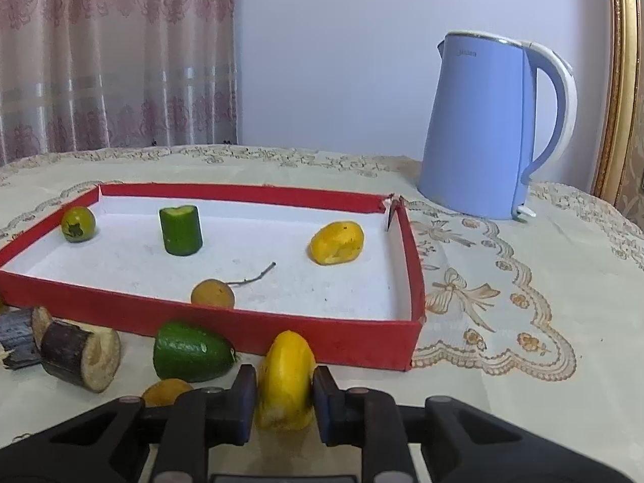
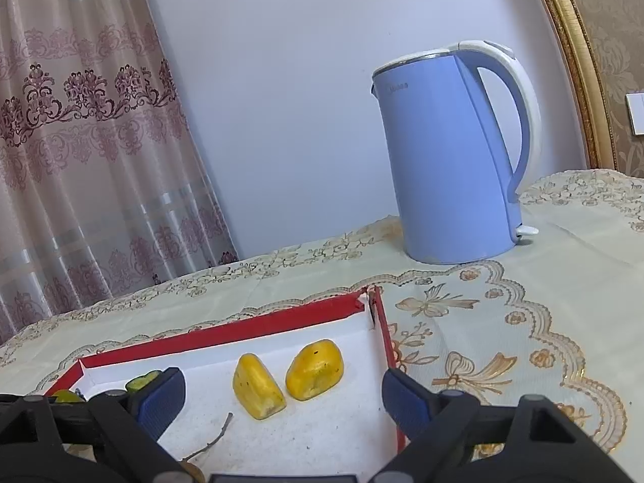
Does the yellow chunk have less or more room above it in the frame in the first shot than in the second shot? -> less
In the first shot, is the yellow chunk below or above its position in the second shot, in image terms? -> above
